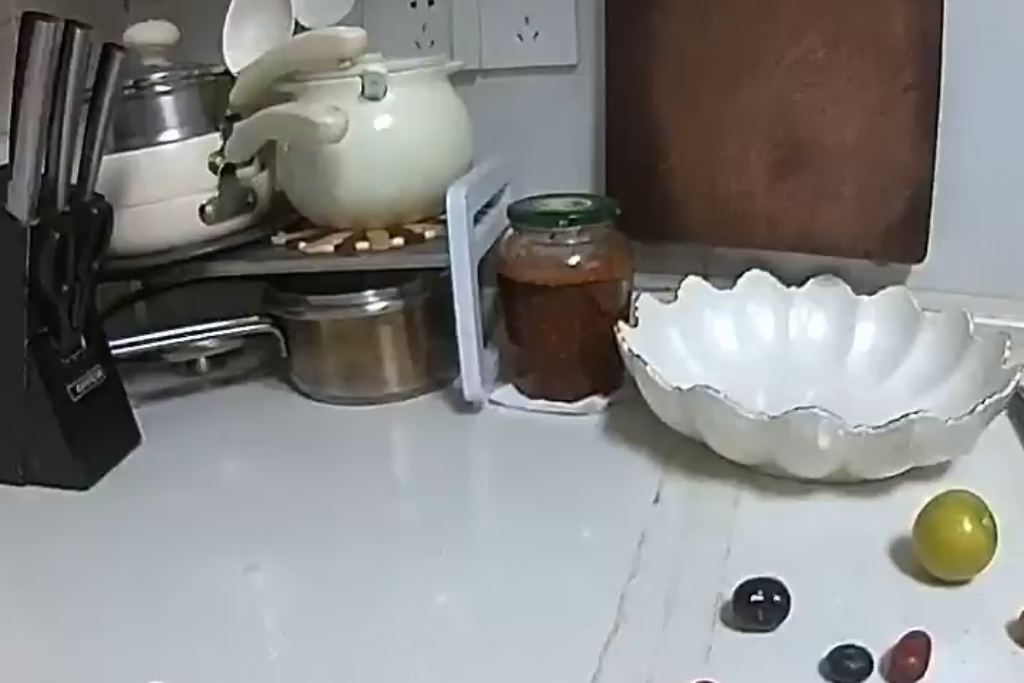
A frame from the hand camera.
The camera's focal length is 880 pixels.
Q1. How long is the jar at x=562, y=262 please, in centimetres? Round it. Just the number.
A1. 15

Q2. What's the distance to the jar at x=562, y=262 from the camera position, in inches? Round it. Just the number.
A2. 24

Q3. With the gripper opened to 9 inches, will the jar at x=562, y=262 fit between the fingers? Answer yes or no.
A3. yes

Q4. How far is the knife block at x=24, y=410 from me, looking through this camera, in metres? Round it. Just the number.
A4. 0.53

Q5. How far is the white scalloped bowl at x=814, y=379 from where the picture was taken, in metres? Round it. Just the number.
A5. 0.67

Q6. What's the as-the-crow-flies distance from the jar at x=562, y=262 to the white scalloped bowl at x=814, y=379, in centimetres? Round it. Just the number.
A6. 22

